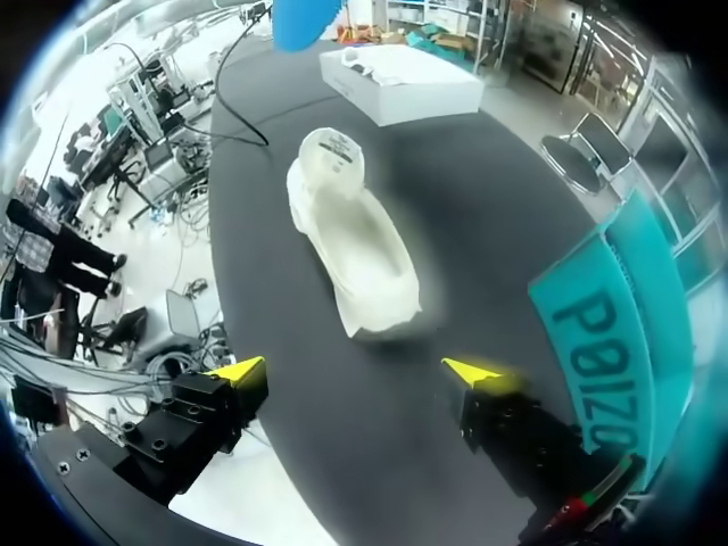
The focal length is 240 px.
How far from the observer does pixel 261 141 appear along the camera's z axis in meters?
0.443

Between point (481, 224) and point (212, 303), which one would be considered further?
point (212, 303)

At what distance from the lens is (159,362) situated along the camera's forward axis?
2.433 ft

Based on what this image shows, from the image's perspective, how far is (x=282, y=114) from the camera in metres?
0.487

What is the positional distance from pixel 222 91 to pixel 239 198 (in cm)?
79.8

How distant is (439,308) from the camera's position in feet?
0.918

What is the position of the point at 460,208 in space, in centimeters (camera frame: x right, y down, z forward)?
(15.9, -10.3, 33.4)

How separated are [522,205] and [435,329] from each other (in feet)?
0.909

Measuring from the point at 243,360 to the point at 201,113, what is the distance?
342.4 cm

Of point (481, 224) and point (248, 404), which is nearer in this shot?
point (248, 404)

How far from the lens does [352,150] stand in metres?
0.193

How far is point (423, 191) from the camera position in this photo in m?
0.350

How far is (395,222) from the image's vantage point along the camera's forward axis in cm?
33.1

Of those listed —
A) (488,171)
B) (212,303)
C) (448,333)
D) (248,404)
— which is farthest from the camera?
(212,303)

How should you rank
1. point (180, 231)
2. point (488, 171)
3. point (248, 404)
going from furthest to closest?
1. point (180, 231)
2. point (488, 171)
3. point (248, 404)

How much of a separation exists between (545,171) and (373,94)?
1.318 feet

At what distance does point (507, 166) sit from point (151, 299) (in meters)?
1.897

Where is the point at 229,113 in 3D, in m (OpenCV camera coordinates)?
(-0.397, -0.509, 0.547)

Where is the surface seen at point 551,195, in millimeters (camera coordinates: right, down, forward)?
(388, -160, 340)

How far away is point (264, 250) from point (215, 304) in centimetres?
91.9

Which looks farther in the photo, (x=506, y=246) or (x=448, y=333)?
(x=506, y=246)

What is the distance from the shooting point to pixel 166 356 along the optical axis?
77.0cm

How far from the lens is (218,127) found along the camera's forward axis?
0.513m
